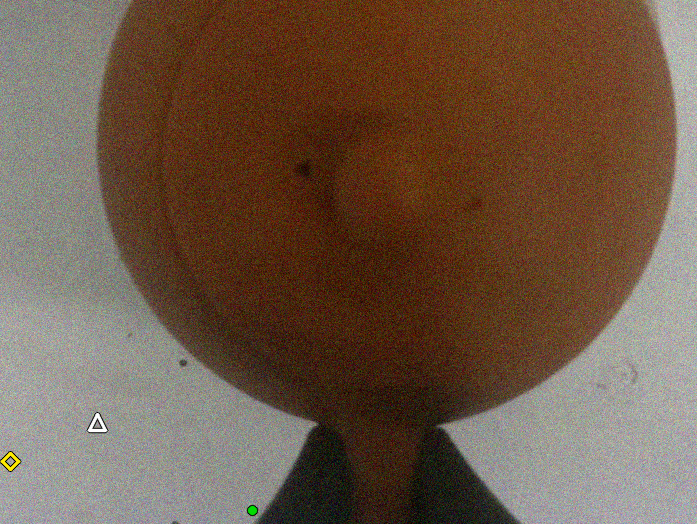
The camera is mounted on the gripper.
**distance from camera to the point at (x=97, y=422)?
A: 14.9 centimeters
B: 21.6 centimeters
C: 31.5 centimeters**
B

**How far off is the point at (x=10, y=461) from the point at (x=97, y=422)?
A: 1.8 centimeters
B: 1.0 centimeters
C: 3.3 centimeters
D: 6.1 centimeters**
C

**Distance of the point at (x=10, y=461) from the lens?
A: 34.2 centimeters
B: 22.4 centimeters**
B

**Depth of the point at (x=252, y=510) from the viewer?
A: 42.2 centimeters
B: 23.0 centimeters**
B

